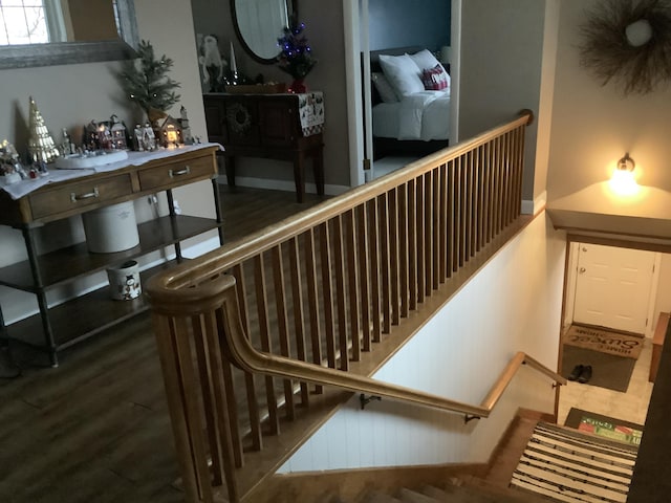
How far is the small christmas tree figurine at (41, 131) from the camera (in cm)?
292.6
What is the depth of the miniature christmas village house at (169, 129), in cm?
345.7
